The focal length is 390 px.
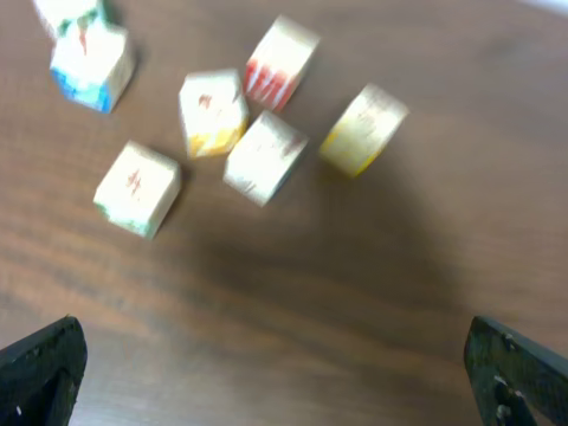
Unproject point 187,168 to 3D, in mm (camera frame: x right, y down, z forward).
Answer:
(-58, -26, 227)

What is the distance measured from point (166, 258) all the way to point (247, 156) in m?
0.071

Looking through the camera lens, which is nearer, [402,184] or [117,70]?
[117,70]

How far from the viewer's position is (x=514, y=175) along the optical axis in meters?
0.277

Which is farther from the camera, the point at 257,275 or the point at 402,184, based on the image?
the point at 402,184

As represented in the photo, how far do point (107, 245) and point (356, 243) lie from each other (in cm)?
14.2

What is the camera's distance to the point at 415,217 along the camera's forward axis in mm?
248

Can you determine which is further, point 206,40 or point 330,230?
point 206,40

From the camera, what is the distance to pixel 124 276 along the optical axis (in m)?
0.199

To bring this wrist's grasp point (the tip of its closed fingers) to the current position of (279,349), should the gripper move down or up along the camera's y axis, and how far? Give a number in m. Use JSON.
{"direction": "down", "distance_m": 0.038}

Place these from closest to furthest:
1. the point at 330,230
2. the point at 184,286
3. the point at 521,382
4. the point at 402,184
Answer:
the point at 521,382, the point at 184,286, the point at 330,230, the point at 402,184

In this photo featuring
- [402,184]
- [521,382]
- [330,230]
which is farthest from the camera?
[402,184]

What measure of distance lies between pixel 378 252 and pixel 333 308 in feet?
0.147

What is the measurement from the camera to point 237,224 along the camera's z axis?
22.2 cm

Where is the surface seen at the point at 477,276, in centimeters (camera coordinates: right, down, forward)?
(12.0, 4.0, 24.3)

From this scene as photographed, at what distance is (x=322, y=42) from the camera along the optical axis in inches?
11.11

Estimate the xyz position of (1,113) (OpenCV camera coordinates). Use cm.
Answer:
(-16.4, -5.8, 21.4)

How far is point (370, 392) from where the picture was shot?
20.7cm

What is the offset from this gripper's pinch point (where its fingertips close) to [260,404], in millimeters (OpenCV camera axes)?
(-8, 62, 98)

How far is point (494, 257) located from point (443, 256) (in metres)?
0.036

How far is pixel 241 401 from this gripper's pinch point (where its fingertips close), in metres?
0.116

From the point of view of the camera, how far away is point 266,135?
0.692 feet

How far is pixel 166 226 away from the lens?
0.697 feet

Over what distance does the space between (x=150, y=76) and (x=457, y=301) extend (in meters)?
0.237

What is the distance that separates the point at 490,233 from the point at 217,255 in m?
0.178

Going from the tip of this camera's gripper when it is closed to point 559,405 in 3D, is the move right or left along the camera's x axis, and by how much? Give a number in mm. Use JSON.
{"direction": "right", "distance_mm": 52}

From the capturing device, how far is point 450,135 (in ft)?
0.909
